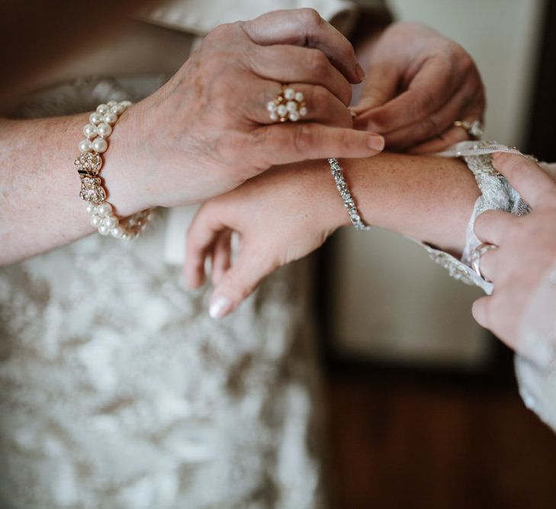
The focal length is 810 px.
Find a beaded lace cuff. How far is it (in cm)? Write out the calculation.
Pixel: (485, 202)
Edges: (465, 283), (493, 143)
Span in the image = √((493 - 465)² + (283 - 143)²) = 143 px
Real span ≈ 8.0 cm
Depth = focal length · real span / span in the image = 810 · 8.0 / 143 = 45.3 cm
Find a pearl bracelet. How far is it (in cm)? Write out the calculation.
Pixel: (95, 182)
Edges: (97, 107), (117, 238)
Span in the image = √((117 - 97)² + (238 - 107)²) = 133 px
Real span ≈ 7.2 cm
Depth = focal length · real span / span in the image = 810 · 7.2 / 133 = 43.8 cm
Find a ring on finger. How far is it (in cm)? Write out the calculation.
Pixel: (287, 105)
Edges: (269, 115), (303, 98)
Span in the image = √((303 - 269)² + (115 - 98)²) = 38 px
Real span ≈ 1.9 cm
Depth = focal length · real span / span in the image = 810 · 1.9 / 38 = 40.5 cm
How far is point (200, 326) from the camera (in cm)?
60.6
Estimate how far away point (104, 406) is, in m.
0.599
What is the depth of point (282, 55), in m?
0.387
